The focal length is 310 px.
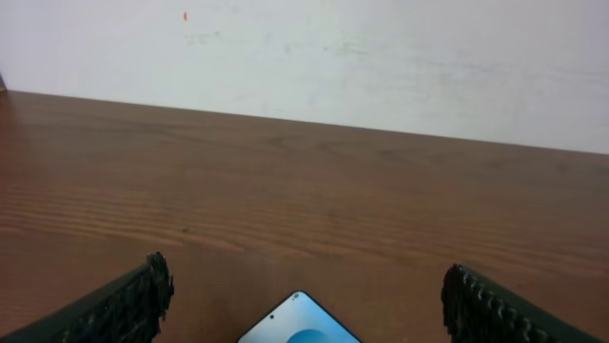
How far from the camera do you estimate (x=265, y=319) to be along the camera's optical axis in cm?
24.5

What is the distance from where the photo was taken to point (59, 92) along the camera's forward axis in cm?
57.6

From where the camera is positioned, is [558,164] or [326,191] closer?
[326,191]

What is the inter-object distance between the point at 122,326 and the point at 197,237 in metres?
0.259

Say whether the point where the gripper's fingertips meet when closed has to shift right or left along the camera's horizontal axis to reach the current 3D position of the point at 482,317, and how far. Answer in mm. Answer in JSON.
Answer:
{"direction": "right", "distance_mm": 44}

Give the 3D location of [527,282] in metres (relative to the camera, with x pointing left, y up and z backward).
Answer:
(-0.232, -0.116, -0.321)

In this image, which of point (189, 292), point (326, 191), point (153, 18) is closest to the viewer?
point (189, 292)

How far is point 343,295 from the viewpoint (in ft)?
0.930

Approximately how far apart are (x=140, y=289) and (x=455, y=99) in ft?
2.065

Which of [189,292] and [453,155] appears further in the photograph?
[453,155]

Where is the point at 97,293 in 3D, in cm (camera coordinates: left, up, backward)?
(4.9, -2.9, -7.2)

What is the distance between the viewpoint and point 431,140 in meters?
0.606

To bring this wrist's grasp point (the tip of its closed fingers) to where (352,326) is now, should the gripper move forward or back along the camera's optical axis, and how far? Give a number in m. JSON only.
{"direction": "forward", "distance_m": 0.164}

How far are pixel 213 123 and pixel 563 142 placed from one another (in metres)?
0.715

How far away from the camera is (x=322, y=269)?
0.306m

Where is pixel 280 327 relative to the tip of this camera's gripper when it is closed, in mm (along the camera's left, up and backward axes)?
(20, -88, -146)

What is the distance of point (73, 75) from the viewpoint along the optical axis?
560mm

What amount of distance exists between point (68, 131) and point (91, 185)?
171mm

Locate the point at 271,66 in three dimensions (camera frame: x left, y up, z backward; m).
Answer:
(0.063, 0.189, -0.553)

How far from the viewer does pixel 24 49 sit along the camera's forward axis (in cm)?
53.4

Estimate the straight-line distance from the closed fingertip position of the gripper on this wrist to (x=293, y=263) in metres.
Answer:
0.222

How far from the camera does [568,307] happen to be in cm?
30.0

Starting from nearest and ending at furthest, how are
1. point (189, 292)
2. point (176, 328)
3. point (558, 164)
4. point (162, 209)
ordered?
point (176, 328) → point (189, 292) → point (162, 209) → point (558, 164)

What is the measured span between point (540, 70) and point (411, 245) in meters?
0.465

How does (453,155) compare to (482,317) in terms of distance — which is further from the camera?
(453,155)

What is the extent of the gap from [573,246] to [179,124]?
0.604 metres

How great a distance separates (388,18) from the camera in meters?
0.514
